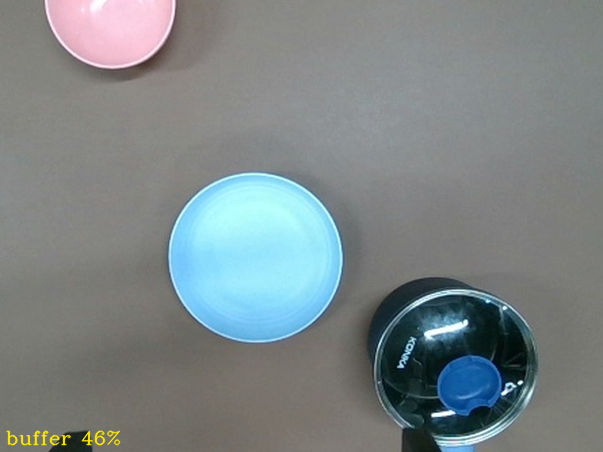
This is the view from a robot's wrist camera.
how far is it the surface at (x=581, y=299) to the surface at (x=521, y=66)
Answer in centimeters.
28.0cm

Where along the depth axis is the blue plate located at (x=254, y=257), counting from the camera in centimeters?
61.7cm

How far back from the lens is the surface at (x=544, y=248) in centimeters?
61.9cm

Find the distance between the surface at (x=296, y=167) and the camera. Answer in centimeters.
61.2cm

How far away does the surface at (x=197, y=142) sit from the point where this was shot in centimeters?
60.9cm

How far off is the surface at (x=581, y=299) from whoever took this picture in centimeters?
62.4cm

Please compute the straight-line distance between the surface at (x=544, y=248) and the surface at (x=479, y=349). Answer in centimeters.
15.4cm

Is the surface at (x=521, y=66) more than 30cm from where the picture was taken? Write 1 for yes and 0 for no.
1

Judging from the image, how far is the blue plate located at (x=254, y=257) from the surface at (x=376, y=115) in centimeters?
21.6cm

